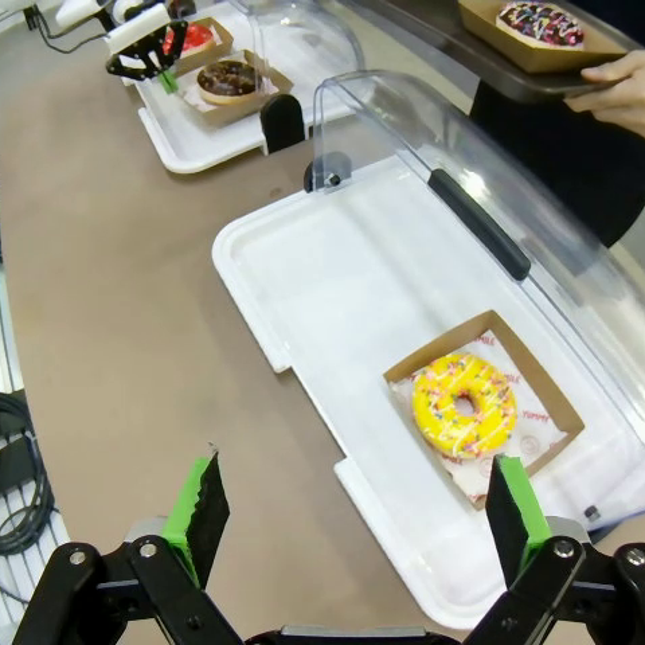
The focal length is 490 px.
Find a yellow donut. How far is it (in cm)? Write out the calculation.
Pixel: (454, 376)
Endpoints: (441, 357), (485, 452)
Size in pixels = √((485 − 441)² + (452 − 357)²) = 105 px
Actual size ≈ 9.1 cm
Distance = focal length × actual size / size in pixels = 490 × 9.1 / 105 = 42.5 cm
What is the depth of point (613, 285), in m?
0.29
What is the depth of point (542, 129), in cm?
56.0
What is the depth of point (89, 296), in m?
0.49
